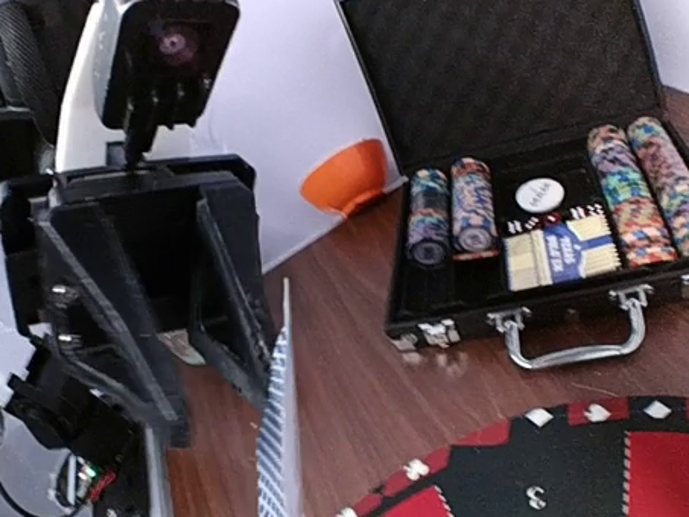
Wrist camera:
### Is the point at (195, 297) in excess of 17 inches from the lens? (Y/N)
N.

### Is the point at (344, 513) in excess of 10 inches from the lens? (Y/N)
Y.

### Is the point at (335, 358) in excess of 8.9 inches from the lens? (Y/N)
Y.

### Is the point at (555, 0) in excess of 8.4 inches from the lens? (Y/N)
Y.

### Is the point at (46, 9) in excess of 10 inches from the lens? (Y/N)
N.

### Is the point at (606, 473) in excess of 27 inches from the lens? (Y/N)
N.

